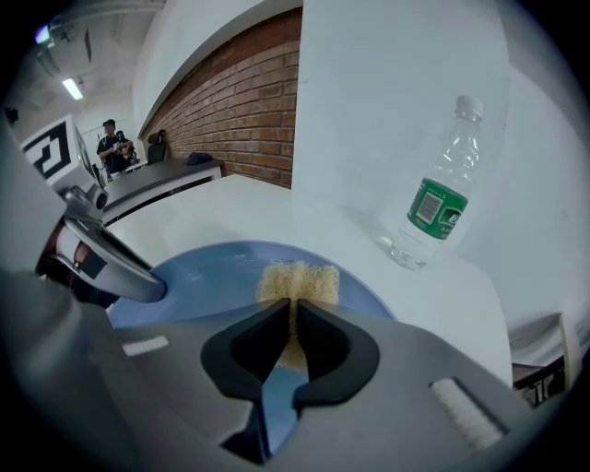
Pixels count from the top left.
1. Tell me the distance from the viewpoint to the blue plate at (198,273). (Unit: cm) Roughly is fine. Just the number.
13
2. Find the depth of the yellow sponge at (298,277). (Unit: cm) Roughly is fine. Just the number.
12
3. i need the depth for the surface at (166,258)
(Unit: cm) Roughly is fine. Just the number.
16
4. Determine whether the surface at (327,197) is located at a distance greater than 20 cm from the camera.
yes
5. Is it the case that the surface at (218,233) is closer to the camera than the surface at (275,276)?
no
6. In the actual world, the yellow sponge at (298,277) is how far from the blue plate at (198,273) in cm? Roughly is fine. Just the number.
10
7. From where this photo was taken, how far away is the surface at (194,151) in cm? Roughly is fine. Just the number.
92
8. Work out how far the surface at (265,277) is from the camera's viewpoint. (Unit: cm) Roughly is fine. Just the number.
13
